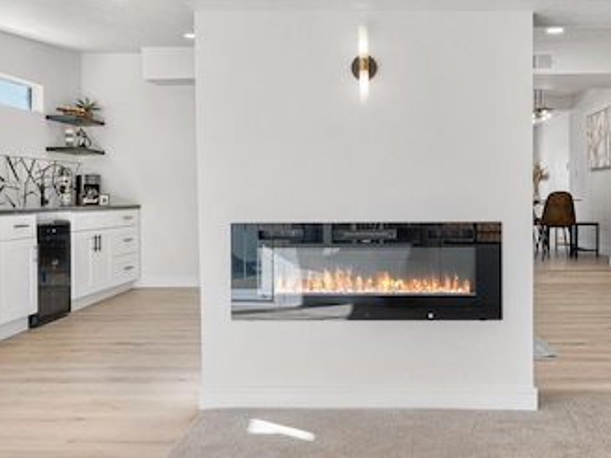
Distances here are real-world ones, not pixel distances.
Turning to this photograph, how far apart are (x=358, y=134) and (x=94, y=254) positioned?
139 inches

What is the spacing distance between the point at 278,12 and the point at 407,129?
2.71ft

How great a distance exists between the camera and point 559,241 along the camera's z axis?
10.2m

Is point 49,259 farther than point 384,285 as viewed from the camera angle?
Yes

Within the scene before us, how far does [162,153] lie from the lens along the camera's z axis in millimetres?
6380

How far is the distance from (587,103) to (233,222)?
7.23m

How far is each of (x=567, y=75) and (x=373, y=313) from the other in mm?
4001

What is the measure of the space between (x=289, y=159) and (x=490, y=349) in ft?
4.33

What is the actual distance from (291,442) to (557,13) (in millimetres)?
2307

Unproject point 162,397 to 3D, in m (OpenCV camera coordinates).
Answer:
(-0.71, 0.85, 3.19)

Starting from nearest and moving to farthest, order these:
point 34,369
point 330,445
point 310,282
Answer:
point 330,445
point 310,282
point 34,369

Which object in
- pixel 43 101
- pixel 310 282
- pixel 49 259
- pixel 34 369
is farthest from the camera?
pixel 43 101

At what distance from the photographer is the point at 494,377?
2817 millimetres

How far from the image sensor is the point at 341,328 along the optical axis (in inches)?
115

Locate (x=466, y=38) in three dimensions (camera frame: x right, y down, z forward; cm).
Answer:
(77, -91, 275)

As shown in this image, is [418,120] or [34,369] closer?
[418,120]

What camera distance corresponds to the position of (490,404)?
280cm

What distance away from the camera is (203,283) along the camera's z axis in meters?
3.00

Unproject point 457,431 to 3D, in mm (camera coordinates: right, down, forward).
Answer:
(655, 861, 2563)

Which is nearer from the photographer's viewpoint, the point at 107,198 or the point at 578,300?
the point at 578,300

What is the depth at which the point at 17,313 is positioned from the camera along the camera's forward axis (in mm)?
4614

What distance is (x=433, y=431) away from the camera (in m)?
2.58

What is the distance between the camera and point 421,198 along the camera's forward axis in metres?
2.84
